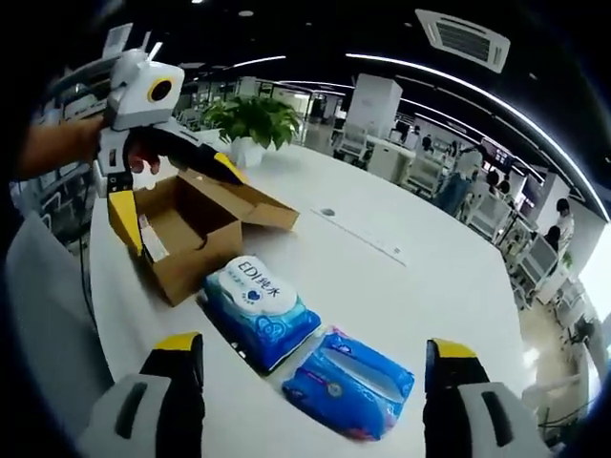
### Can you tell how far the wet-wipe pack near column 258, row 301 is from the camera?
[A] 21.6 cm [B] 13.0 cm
[A]

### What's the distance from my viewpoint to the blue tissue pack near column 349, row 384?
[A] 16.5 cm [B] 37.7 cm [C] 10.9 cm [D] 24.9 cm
[A]

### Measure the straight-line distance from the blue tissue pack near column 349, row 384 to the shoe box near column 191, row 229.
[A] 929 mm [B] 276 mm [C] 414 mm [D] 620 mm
[C]

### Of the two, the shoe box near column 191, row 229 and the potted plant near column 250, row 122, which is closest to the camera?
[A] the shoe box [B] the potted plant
[A]

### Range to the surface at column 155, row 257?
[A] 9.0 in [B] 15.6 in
[A]

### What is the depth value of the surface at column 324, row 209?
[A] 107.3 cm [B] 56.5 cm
[B]

